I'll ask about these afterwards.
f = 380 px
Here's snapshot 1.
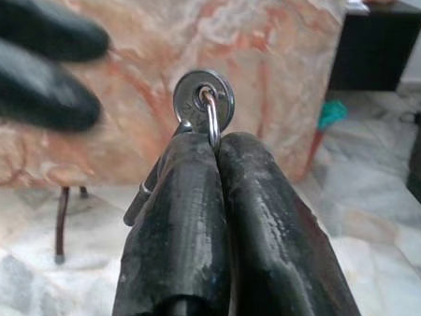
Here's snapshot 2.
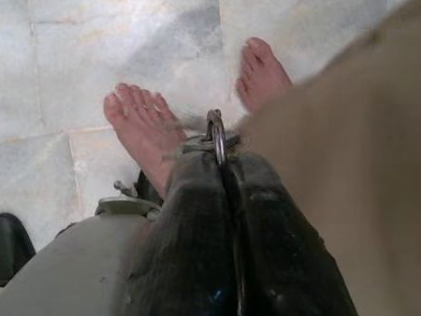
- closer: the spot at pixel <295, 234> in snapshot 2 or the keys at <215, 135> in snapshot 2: spot at pixel <295, 234> in snapshot 2
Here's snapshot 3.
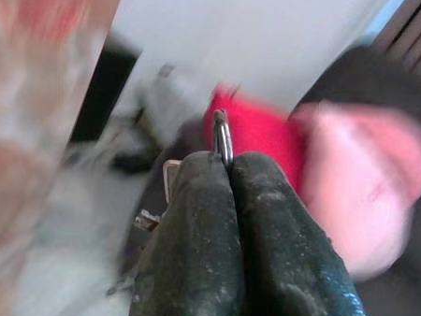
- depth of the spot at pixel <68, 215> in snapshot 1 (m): 1.200
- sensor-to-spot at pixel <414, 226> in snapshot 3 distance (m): 0.885
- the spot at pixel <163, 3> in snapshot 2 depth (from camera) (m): 0.635
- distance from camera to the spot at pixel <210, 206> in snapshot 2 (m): 0.069
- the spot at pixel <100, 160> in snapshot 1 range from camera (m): 0.953
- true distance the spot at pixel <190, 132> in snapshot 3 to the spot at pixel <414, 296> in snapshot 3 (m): 0.610
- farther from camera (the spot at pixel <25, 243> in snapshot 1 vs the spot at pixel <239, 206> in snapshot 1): spot at pixel <25, 243> in snapshot 1
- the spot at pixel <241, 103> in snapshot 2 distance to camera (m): 0.653
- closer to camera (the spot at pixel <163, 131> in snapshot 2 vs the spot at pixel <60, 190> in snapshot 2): spot at pixel <163, 131> in snapshot 2
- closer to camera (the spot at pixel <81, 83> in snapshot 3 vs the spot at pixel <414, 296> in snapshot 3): spot at pixel <81, 83> in snapshot 3
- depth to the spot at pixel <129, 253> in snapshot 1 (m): 0.067
